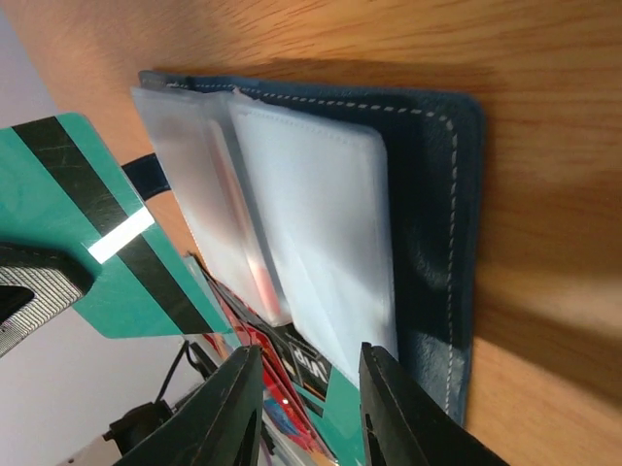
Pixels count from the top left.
You point straight at the teal card @ 44,204 after moving 7.3 cm to the left and 3.4 cm up.
The straight-line distance between the gripper tips and the open card holder @ 428,223 is 4.6 cm.
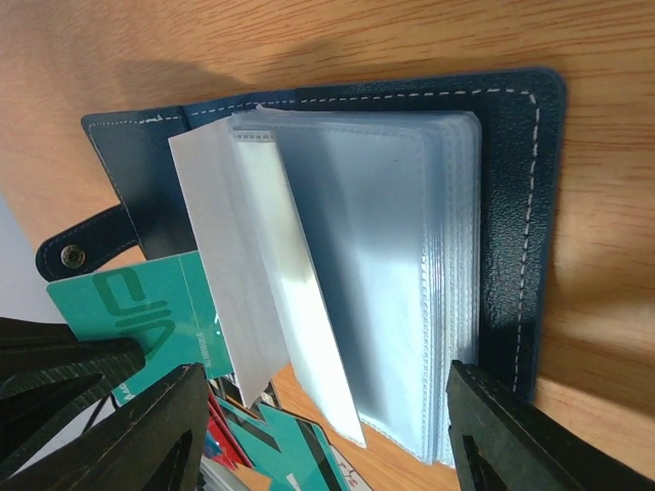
The straight-line distance between the gripper tips and the teal credit card @ 138,308 is 8.9 cm.
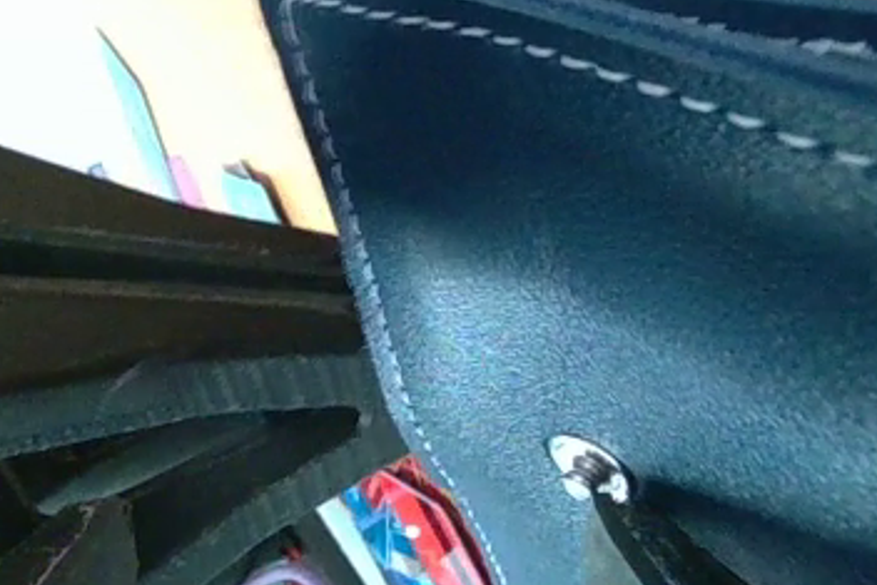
The straight-line distance between the gripper tips and the metal snap @ 586,471 is 2.3 cm.
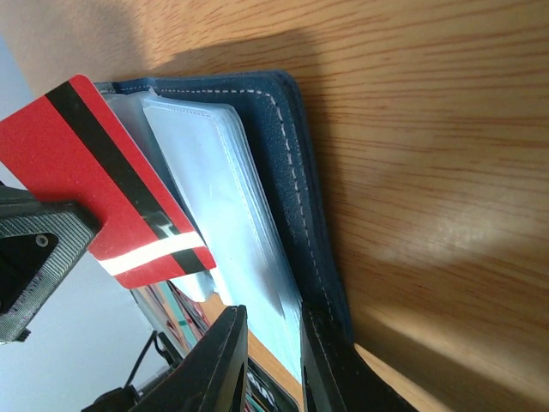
The straight-line distance between the gripper tips and the red card @ 86,163 is 8.8 cm.
